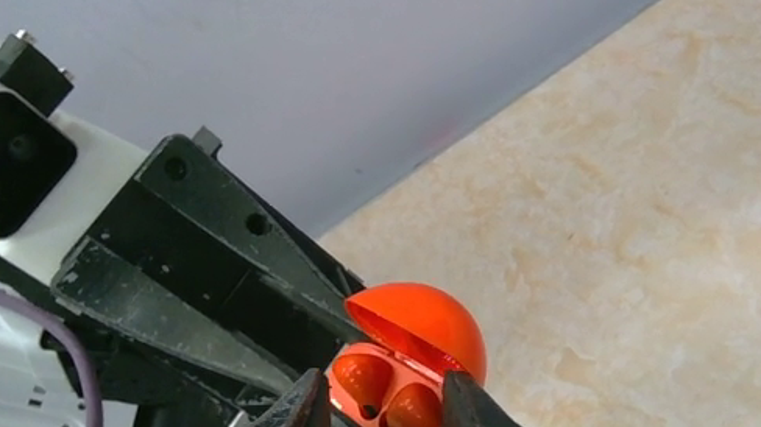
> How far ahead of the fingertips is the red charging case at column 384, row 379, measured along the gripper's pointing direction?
0.007 m
